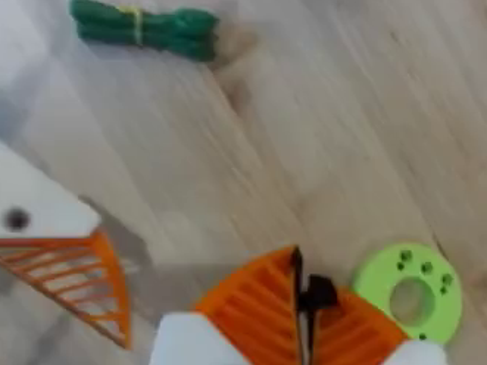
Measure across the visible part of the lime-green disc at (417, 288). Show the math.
Physical size ≈ 8.4 cm
Opposite edges: (375, 255), (458, 321)
Size in the image = √((458 − 375)² + (321 − 255)²) = 106 px
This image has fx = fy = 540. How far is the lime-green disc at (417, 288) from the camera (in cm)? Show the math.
Depth = focal length × physical size ÷ size in the image = 540 × 8.4 ÷ 106 = 42.8 cm
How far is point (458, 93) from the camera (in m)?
0.445
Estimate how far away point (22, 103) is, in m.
0.374
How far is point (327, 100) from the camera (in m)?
0.421
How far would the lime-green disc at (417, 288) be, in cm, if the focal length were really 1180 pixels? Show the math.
Depth = focal length × physical size ÷ size in the image = 1180 × 8.4 ÷ 106 = 93.5 cm
